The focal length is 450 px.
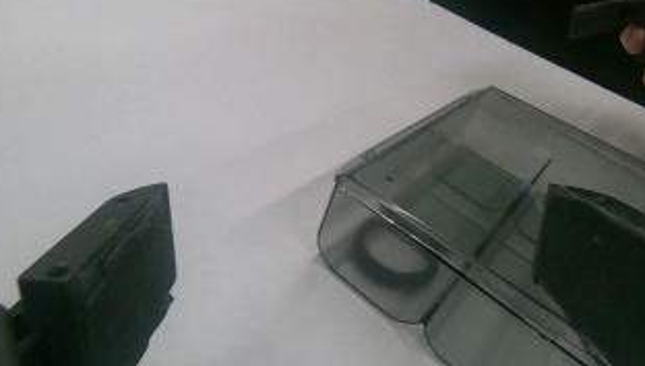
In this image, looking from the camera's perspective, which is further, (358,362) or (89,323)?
(358,362)

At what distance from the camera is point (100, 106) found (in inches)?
10.03

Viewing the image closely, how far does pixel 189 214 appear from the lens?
211mm

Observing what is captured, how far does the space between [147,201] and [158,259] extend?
0.01 m

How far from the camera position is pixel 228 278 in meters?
0.19

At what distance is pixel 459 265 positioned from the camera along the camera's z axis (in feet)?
0.55

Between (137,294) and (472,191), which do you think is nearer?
(137,294)

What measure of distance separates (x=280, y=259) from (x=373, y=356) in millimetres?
59

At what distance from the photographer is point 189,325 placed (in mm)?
167

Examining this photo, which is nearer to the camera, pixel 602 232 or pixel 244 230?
pixel 602 232

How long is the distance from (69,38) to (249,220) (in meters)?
0.20

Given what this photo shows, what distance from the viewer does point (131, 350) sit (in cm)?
7.3

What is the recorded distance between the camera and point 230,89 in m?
0.31

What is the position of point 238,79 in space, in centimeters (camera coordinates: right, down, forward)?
(-6.1, -7.4, 32.5)

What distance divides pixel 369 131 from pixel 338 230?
13.9 centimetres

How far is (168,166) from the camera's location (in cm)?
23.3

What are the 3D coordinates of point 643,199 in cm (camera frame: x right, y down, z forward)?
(19.2, 1.0, 27.3)

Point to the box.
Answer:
(488, 253)
